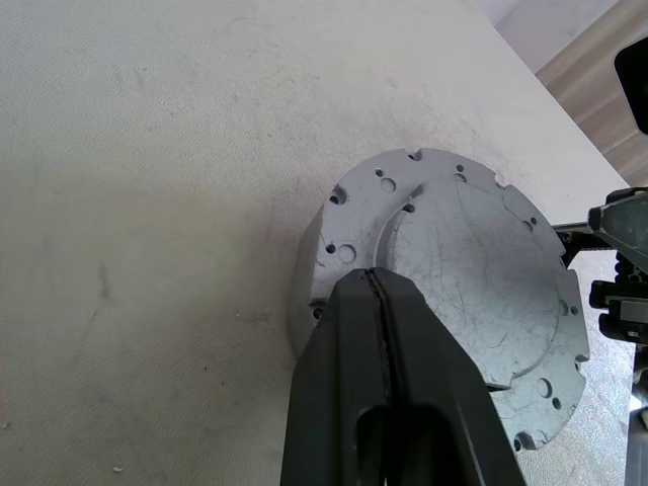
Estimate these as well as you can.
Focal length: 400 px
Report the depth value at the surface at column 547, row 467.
16.6 cm
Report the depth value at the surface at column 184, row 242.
12.9 cm
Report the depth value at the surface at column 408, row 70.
28.4 cm
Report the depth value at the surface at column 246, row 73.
18.6 cm
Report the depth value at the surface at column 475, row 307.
11.7 cm
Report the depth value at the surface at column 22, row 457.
8.8 cm
